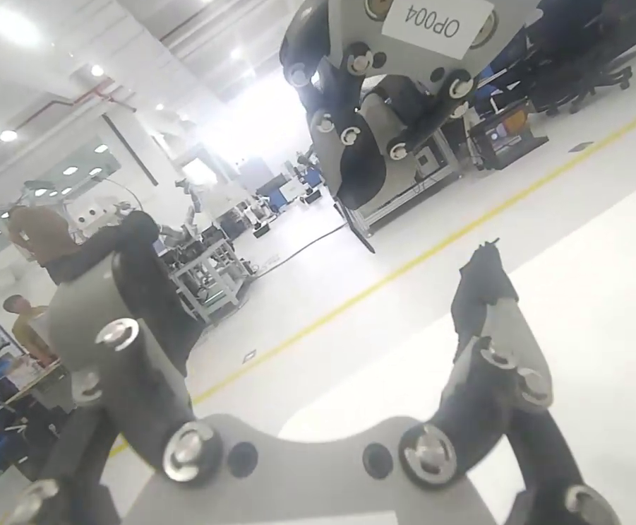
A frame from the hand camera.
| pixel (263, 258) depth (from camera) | 5.33 m |
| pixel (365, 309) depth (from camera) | 2.11 m |
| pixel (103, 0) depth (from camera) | 3.36 m |
